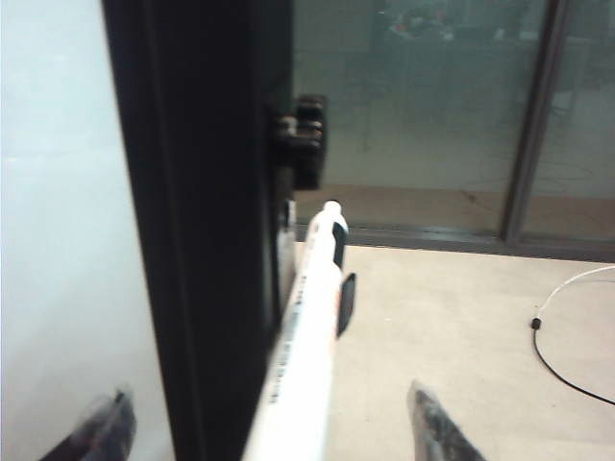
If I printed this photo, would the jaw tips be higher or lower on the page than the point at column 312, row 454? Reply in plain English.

In the photo, the jaw tips appear higher than the point at column 312, row 454.

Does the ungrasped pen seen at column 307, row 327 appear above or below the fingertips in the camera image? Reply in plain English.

In the camera image, the ungrasped pen seen at column 307, row 327 is above the fingertips.

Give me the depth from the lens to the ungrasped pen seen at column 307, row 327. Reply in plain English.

Its depth is about 11.1 cm.

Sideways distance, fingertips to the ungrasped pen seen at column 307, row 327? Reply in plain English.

0.7 cm right or so.

